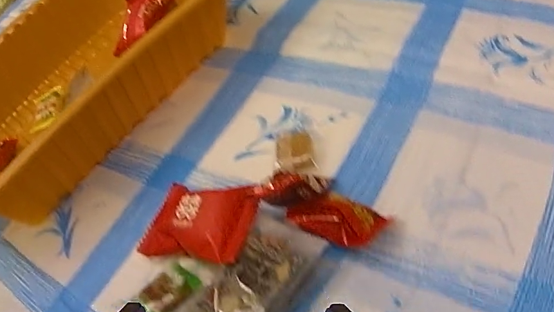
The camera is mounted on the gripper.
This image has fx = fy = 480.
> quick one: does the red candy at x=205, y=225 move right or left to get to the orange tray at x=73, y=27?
left
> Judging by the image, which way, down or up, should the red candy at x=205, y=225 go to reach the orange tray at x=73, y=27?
up
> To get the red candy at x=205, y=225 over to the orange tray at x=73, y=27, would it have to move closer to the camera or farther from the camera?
farther
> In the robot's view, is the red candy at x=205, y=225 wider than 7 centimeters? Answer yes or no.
no
